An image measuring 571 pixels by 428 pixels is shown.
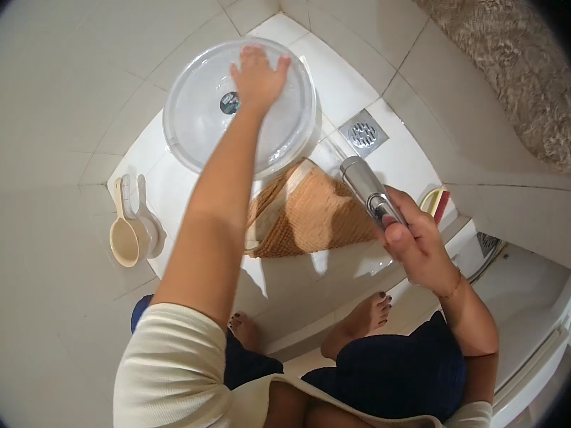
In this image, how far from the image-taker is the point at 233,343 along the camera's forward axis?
0.412 metres

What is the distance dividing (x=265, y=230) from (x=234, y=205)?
0.292 m

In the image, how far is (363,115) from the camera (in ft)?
1.717

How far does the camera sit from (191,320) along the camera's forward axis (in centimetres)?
14.5

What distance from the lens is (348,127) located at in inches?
21.14

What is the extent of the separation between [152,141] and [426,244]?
0.765m

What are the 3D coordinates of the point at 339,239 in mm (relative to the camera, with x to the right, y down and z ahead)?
(135, 63, 535)

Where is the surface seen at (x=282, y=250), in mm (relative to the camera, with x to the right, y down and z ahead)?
(-6, 91, 539)

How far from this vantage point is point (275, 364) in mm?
415

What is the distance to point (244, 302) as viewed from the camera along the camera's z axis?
62.6 cm

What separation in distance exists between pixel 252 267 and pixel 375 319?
364 millimetres

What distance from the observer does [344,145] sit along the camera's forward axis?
0.542 m

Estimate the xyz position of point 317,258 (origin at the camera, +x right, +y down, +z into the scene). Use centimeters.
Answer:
(8.7, 12.0, 57.9)

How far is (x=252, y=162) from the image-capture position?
11.42 inches

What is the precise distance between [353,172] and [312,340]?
0.518 m

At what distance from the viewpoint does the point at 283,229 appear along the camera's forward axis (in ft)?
1.687
